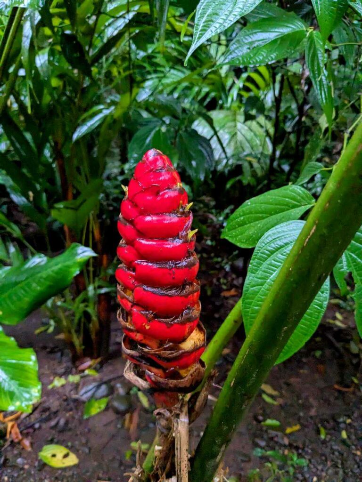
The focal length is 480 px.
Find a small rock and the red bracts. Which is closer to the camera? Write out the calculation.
Small rock: pixel (95, 391), depth ≈ 105.3 cm
Red bracts: pixel (160, 278), depth ≈ 42.1 cm
Comparison: 42.1 < 105.3
Closer to the camera: red bracts
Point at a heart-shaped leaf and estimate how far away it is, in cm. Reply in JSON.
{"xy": [265, 214], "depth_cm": 49.9}
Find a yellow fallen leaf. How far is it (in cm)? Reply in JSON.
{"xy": [58, 456], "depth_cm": 90.4}
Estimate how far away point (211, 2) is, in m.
0.352
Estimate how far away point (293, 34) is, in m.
0.462
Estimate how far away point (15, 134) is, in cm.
81.6
